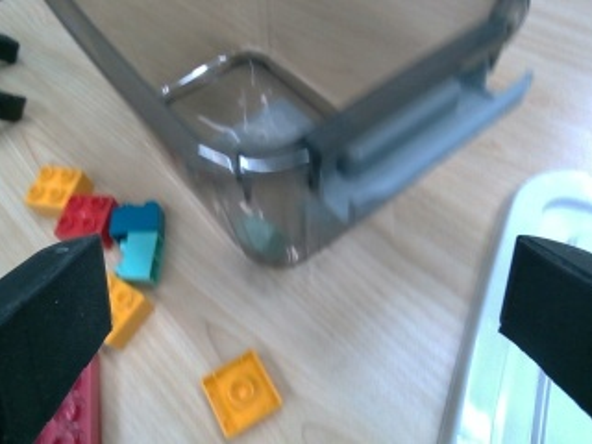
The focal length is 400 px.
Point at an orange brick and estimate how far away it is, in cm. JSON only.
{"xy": [60, 182], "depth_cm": 27.5}
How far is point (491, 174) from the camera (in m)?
0.268
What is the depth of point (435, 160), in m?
0.136
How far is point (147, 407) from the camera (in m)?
0.214
